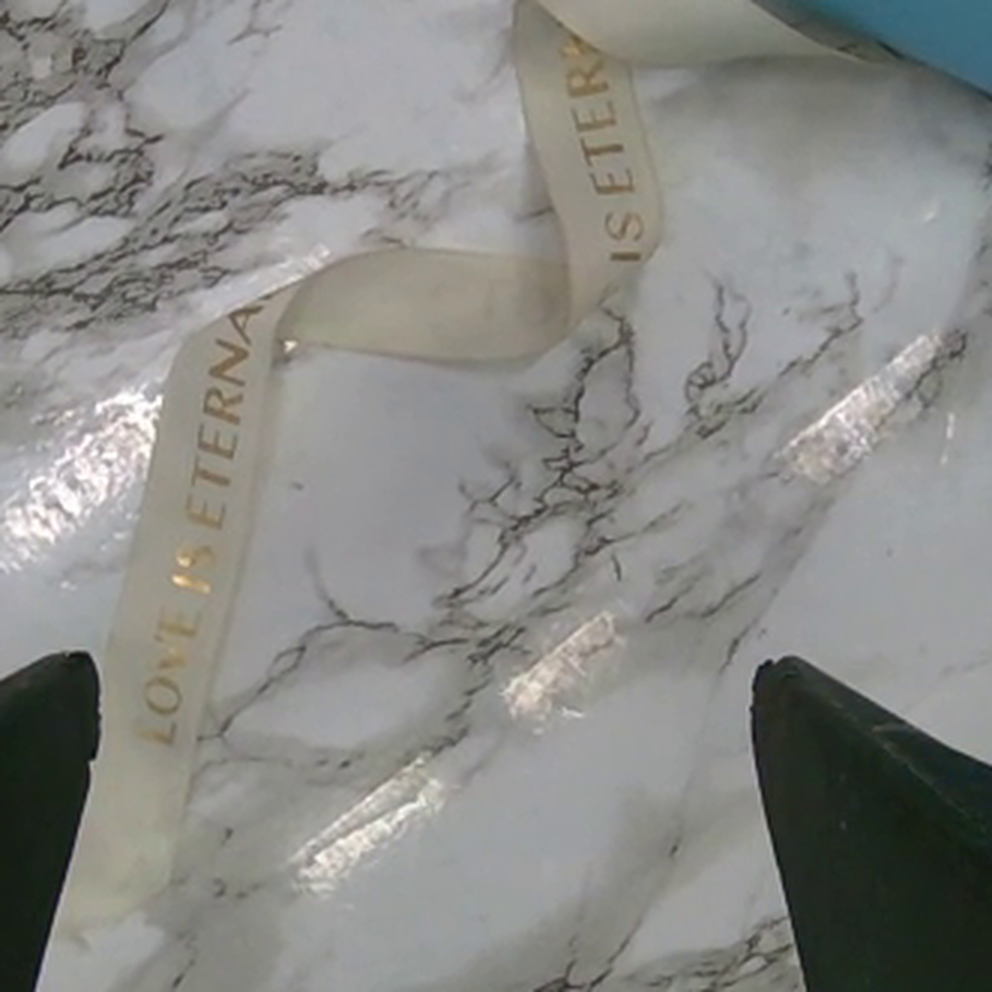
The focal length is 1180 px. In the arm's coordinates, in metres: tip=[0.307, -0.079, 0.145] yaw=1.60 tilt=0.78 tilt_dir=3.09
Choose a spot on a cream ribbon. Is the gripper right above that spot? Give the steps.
Cream ribbon: pixel (645, 4)
Spot straight below the gripper: (400, 561)
Error right in the picture ≈ 0.055 m
Error up in the picture ≈ 0.123 m
Picture right, in the arm's axes = (cos(yaw), sin(yaw)) = (cos(1.60), sin(1.60)) = (-0.029, 1.000)
Picture up, in the arm's axes = (-sin(yaw), cos(yaw)) = (-1.000, -0.029)
Move = error right × picture right + error up × picture up = 0.055 × (-0.029, 1.000) + 0.123 × (-1.000, -0.029) = (-0.125, 0.051) m
Goal = tip + move = (0.307, -0.079) + (-0.125, 0.051) = (0.182, -0.028) m
Distance to move = √((-0.125)² + 0.051²) = 0.135 m
Lined up (within 0.02 m)? 0.135 ≥ 0.02, so no
